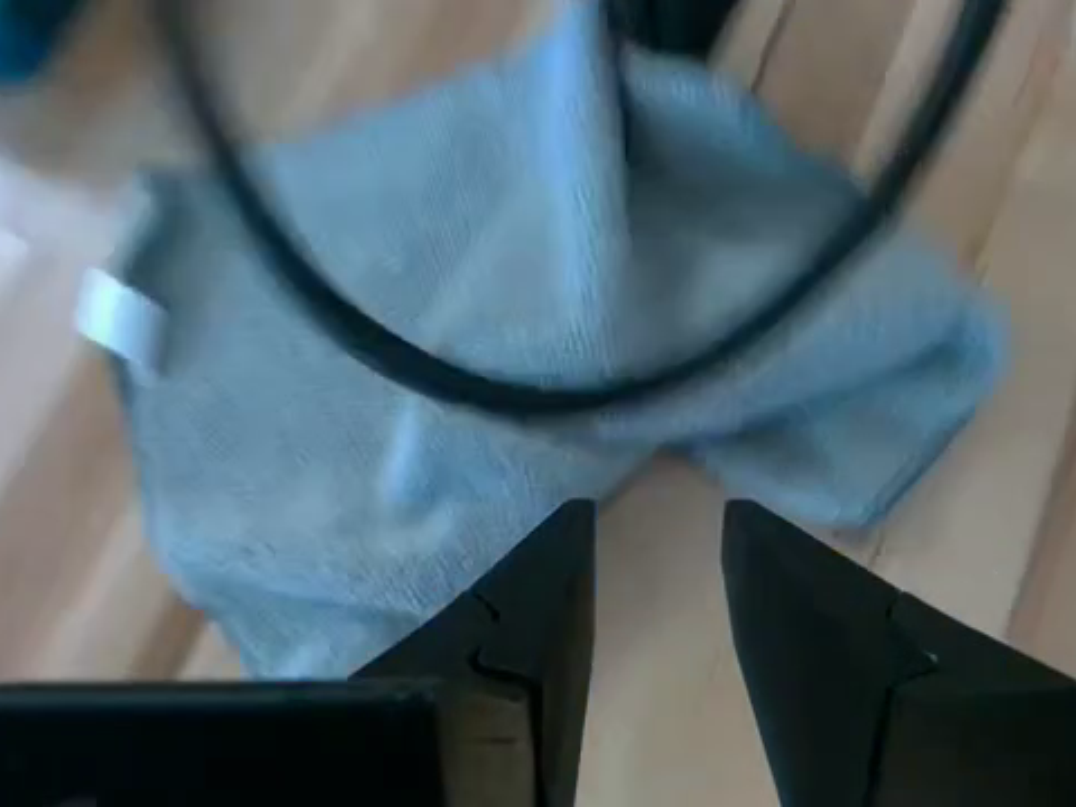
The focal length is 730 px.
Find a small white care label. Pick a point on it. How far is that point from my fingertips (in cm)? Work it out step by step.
Where the fingertips would meet: pixel (671, 536), depth ≈ 11.0 cm
Small white care label: pixel (117, 314), depth ≈ 24.2 cm
Forward = object depth - fingertip depth = 24.2 - 11.0 = 13.2 cm
Right of the fingertips ≈ -17.4 cm
Down from the fingertips ≈ -5.1 cm
Distance = √(forward² + right² + down²) = √(13.2² + (-17.4)² + (-5.1)²) = 22.4 cm
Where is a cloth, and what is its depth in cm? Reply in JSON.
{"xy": [557, 214], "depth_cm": 23.0}
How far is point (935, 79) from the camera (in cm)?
25.0
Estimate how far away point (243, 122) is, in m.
0.264
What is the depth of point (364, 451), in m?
0.226
